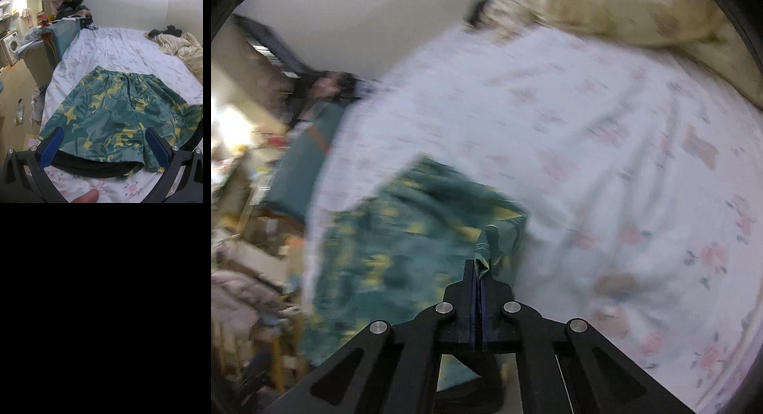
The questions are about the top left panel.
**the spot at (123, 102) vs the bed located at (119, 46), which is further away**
the bed located at (119, 46)

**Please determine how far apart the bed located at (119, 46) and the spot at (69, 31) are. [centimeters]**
38.0 centimeters

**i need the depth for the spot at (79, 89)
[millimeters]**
326 millimeters

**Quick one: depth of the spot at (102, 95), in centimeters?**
31.6 centimeters

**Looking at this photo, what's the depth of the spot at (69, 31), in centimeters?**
50.7 centimeters

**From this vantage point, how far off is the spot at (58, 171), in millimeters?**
168 millimeters

